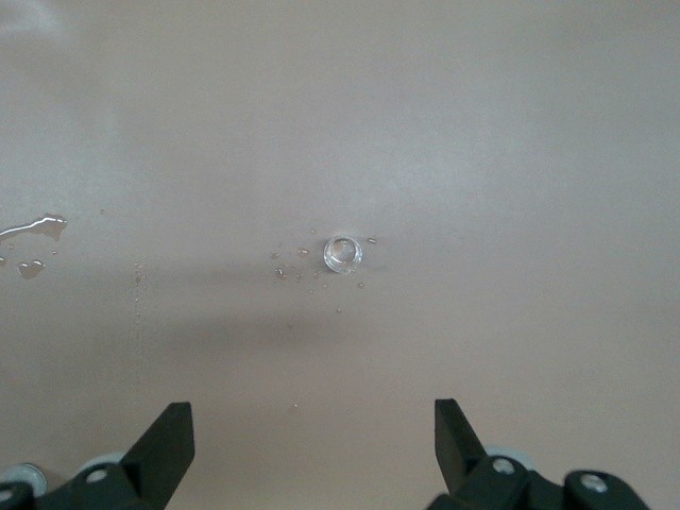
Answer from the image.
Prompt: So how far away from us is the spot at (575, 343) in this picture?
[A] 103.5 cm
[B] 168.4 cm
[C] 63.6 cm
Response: [C] 63.6 cm

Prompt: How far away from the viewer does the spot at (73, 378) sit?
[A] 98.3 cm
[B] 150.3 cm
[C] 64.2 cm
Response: [C] 64.2 cm

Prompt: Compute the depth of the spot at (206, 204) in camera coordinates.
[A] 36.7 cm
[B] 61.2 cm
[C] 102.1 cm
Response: [B] 61.2 cm

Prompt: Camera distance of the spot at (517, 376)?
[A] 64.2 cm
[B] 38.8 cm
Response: [A] 64.2 cm

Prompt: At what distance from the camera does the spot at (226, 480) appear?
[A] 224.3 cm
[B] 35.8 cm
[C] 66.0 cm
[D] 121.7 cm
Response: [C] 66.0 cm

